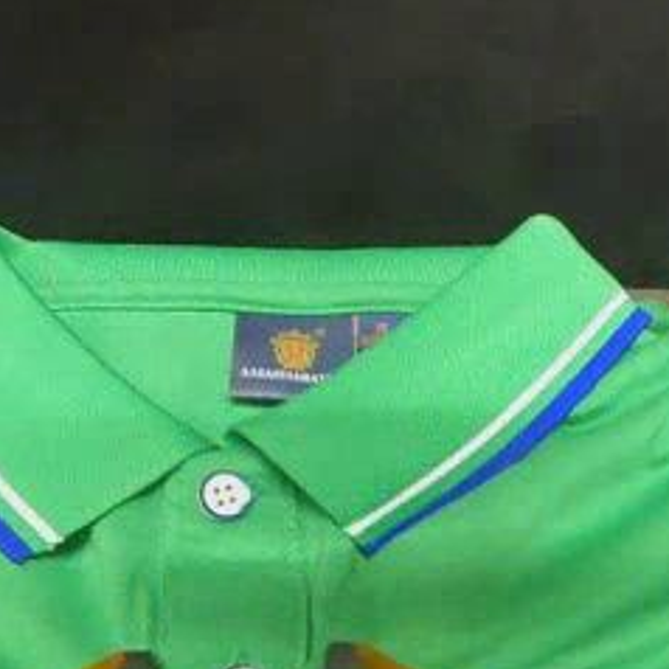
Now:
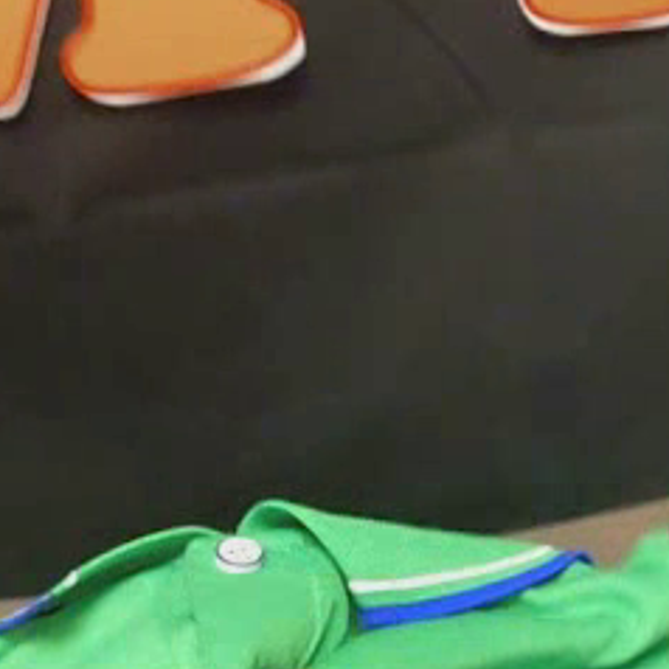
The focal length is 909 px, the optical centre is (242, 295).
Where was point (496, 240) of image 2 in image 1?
out of view
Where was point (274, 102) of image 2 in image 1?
out of view
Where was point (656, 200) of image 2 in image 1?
out of view
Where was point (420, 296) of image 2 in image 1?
[406, 26]
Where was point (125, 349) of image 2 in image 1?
[57, 39]
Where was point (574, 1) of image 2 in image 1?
out of view
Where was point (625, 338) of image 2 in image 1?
[635, 127]
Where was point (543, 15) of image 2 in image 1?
out of view
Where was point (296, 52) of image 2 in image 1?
out of view
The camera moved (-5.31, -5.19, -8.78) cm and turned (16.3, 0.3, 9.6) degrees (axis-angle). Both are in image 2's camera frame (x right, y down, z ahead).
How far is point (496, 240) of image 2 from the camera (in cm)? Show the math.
In image 1: out of view, so can't triangulate
Depth: about 66.6 cm
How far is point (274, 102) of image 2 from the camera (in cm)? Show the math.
In image 1: out of view, so can't triangulate
Depth: about 60.6 cm
